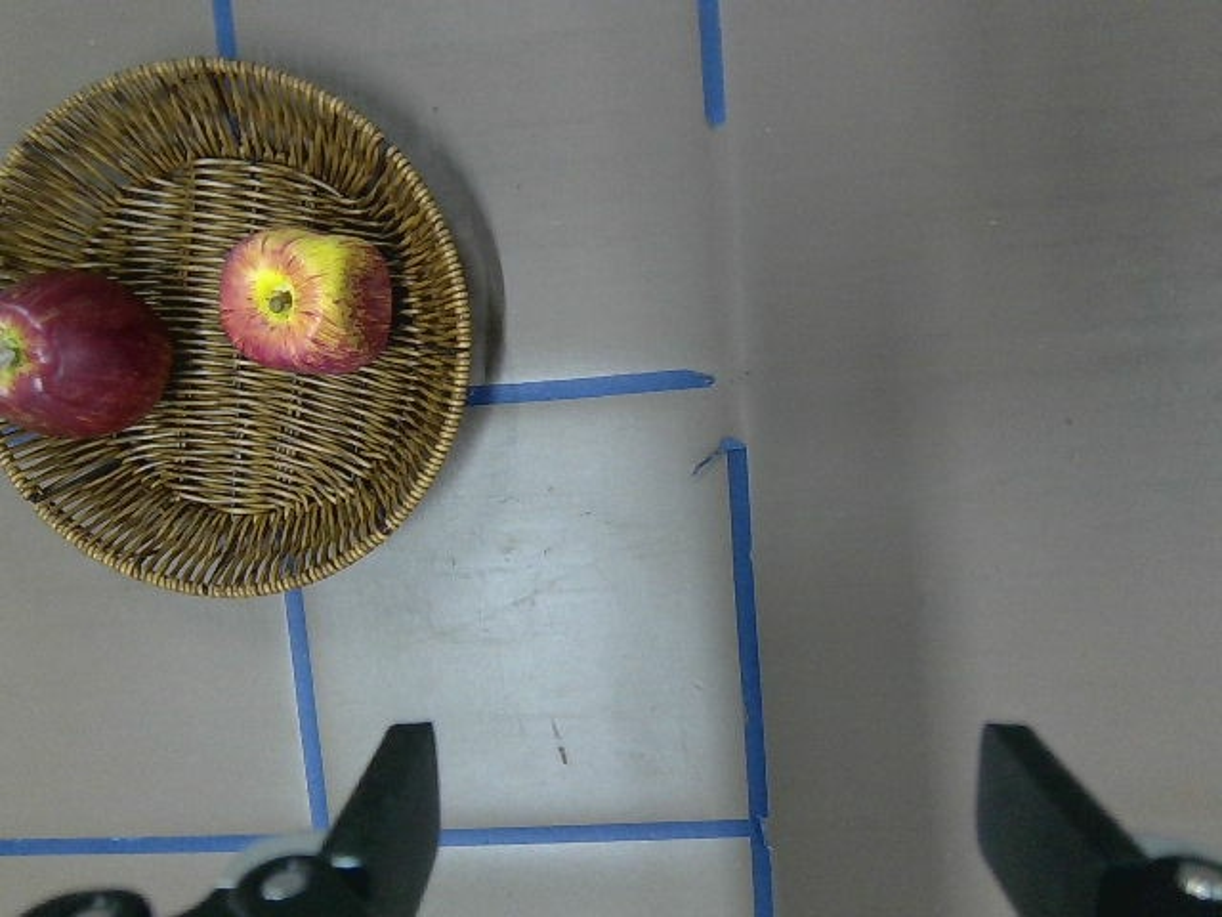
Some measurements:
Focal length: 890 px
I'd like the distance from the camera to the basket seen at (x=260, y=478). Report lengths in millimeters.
457 mm

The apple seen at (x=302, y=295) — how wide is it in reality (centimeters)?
7 cm

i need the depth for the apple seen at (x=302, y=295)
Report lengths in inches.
15 in

